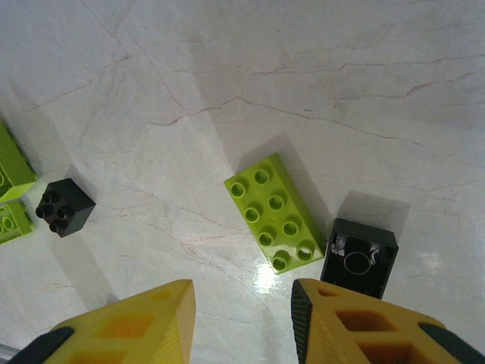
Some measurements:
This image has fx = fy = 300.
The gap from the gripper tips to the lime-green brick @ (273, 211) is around 78 mm.
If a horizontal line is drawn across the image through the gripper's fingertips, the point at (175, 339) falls below it.
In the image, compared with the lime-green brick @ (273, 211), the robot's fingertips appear lower.
